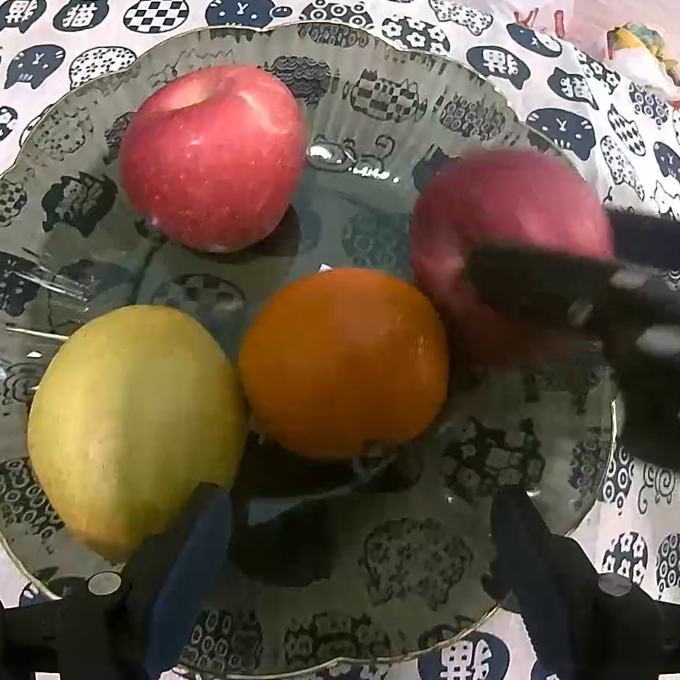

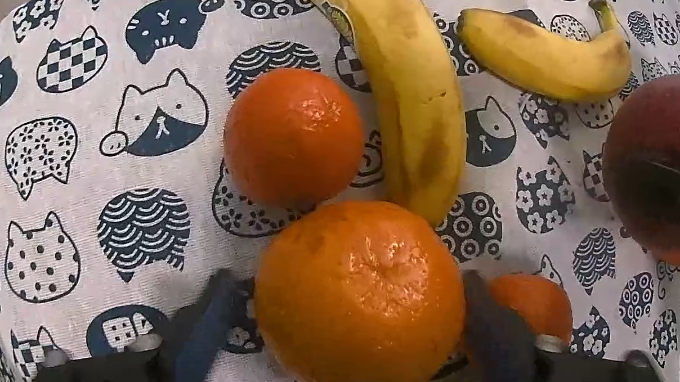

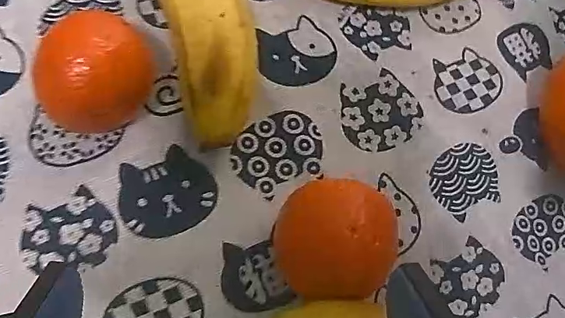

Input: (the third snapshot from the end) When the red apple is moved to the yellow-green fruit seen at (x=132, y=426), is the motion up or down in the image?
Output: down
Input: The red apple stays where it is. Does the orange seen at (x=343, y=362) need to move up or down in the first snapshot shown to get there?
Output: up
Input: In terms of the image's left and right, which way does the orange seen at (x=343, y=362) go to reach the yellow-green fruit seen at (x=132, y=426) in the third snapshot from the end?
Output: left
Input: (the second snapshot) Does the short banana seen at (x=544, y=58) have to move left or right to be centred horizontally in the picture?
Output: left
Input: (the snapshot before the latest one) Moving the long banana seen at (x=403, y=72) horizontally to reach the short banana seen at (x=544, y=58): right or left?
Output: right
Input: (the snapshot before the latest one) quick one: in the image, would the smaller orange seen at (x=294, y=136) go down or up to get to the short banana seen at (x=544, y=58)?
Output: up
